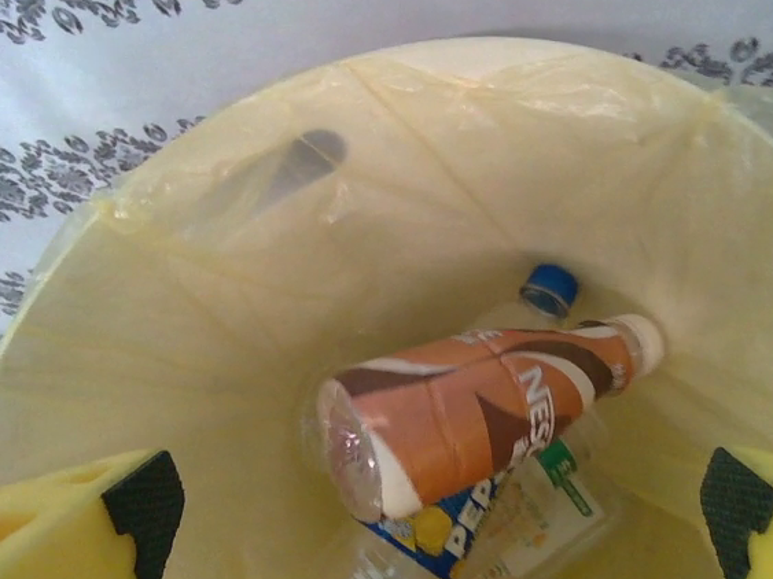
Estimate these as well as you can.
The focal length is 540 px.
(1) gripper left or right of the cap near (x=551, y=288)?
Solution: left
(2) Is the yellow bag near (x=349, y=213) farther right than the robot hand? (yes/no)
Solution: no
